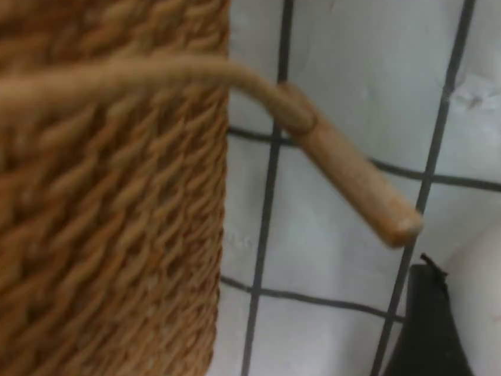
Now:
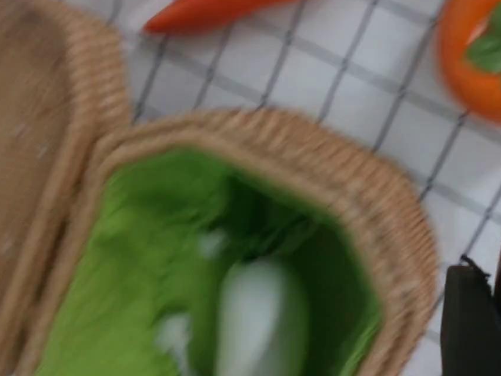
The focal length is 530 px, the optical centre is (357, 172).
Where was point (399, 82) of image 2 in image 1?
out of view
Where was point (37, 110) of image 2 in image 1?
out of view
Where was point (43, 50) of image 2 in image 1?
out of view
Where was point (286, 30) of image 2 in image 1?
out of view
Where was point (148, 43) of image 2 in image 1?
out of view
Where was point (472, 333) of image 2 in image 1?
on the gripper
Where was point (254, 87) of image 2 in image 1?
out of view
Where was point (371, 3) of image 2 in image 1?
out of view
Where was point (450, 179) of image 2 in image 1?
out of view
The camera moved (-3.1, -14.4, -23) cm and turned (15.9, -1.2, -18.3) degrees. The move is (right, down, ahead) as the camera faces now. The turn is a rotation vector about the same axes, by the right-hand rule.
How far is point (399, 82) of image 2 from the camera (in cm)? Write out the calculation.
In image 1: out of view, so can't triangulate
Estimated depth ≈ 34.0 cm
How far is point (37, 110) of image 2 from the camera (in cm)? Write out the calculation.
In image 1: out of view, so can't triangulate
Estimated depth ≈ 34.1 cm
